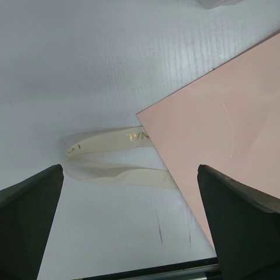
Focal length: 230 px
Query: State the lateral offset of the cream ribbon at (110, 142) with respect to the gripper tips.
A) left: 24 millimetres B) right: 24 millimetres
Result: A
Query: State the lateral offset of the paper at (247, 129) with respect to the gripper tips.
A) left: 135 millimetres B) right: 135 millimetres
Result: B
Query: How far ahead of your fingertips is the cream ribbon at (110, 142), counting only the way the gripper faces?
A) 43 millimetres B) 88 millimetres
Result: B
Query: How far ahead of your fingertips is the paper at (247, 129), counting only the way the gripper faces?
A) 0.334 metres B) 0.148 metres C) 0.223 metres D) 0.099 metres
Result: D
